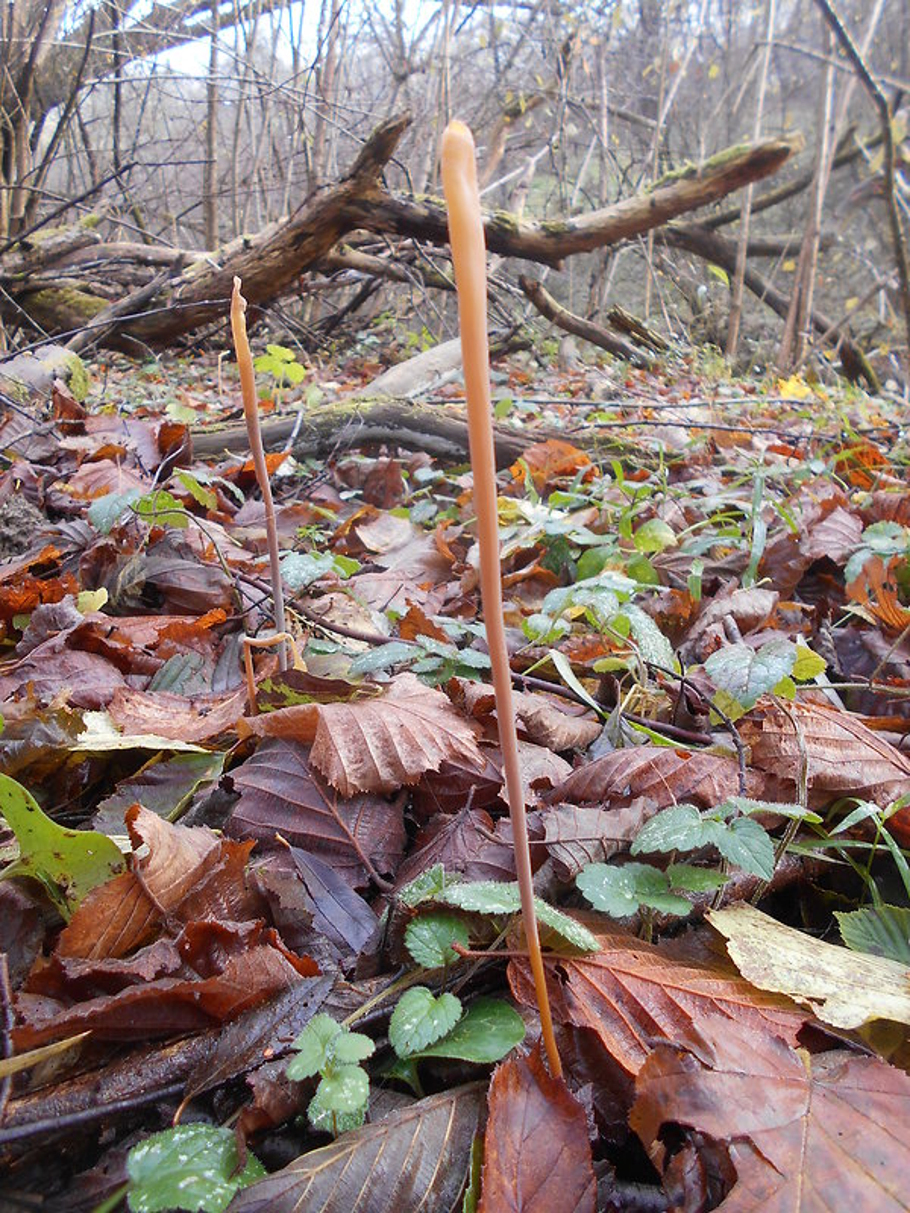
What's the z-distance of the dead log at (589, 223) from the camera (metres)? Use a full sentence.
The camera's distance to the dead log at (589, 223) comes out to 2.022m.
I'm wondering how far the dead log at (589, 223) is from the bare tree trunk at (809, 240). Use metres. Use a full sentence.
The distance separating the bare tree trunk at (809, 240) and the dead log at (589, 223) is roughly 0.841m.
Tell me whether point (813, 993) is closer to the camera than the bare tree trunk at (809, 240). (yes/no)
Yes.
